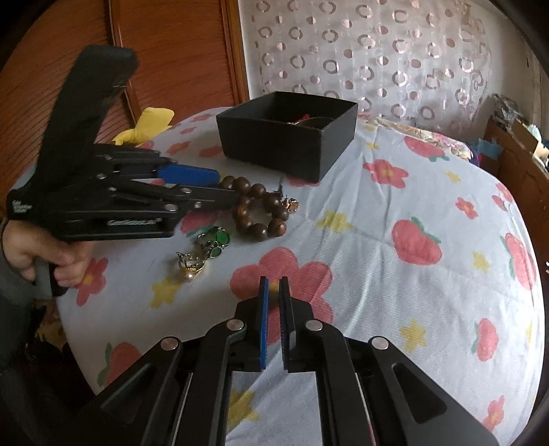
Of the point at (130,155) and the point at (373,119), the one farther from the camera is the point at (373,119).
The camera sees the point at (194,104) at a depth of 894 mm.
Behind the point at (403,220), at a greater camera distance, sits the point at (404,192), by 24 mm.
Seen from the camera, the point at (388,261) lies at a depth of 135 mm.
